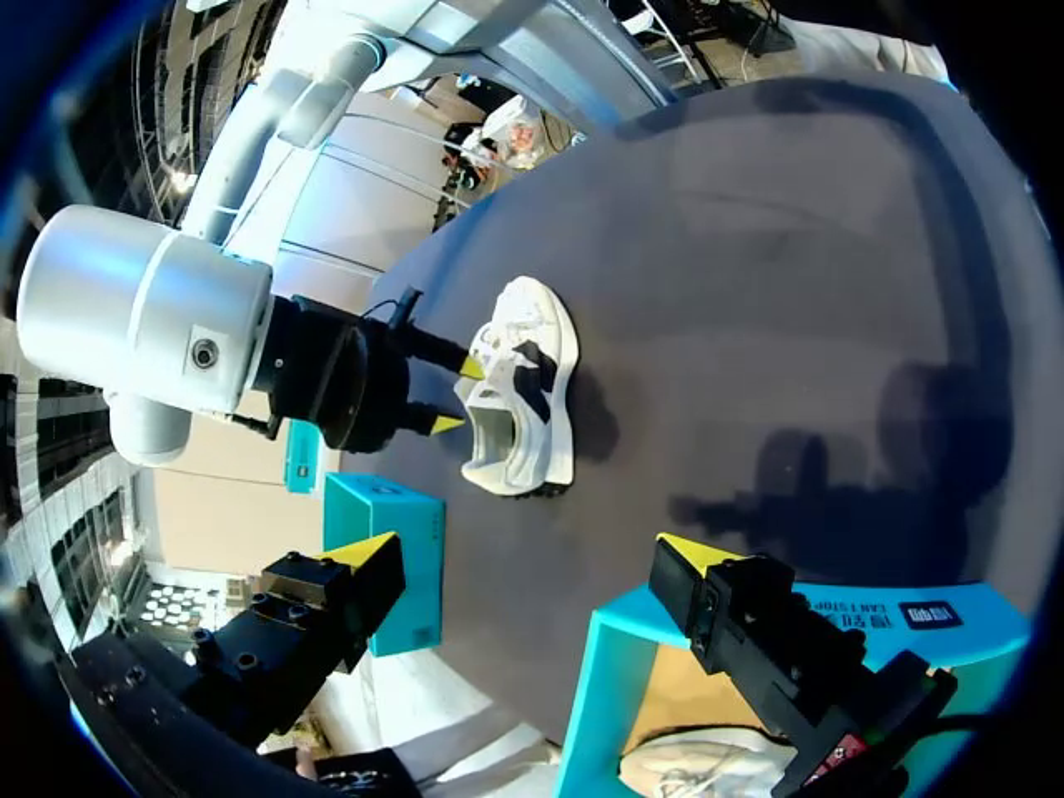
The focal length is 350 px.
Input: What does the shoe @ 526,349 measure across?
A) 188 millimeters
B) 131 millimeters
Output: B
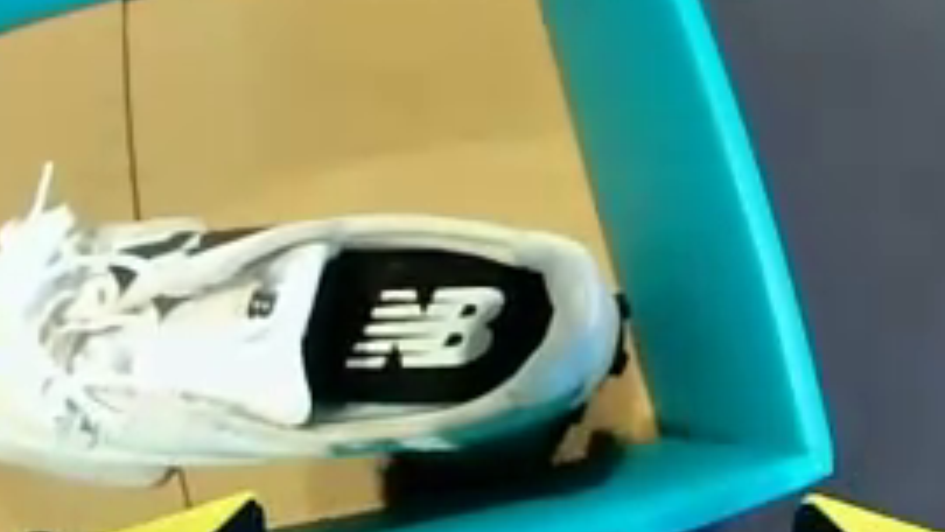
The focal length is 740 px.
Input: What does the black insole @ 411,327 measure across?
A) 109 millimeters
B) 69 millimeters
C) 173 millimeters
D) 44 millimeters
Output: D
